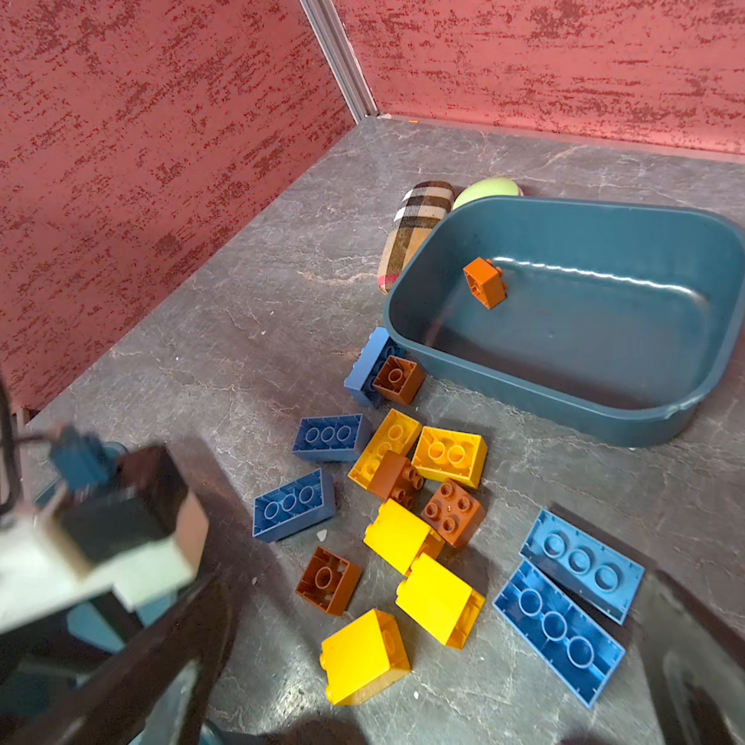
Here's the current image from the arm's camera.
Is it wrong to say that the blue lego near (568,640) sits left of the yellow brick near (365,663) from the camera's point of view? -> Yes.
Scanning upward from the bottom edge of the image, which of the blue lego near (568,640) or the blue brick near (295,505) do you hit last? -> The blue brick.
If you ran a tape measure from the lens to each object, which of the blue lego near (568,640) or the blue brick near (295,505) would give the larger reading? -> The blue brick.
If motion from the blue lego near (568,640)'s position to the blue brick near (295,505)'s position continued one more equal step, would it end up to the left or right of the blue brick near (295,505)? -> Left.
